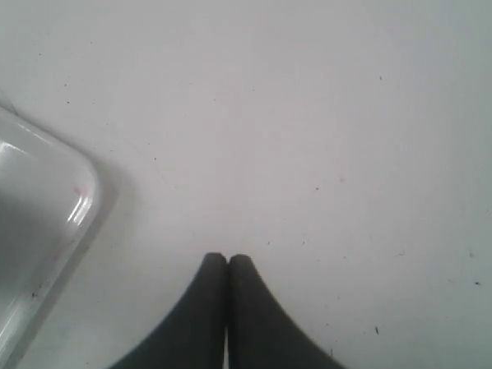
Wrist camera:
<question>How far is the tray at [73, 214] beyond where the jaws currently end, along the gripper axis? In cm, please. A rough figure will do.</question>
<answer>16 cm</answer>
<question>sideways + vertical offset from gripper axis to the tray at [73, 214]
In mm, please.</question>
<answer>105 mm to the left; 50 mm down</answer>
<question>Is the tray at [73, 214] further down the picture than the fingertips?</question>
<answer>no</answer>
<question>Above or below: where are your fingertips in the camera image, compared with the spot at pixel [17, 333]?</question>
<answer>above</answer>
